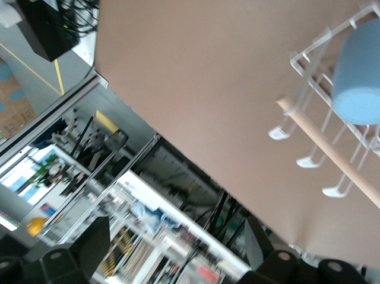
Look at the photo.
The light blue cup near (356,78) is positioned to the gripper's right.
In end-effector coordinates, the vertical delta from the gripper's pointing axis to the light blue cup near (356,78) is 12.2cm up.
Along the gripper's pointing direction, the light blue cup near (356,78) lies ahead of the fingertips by 7.2cm.
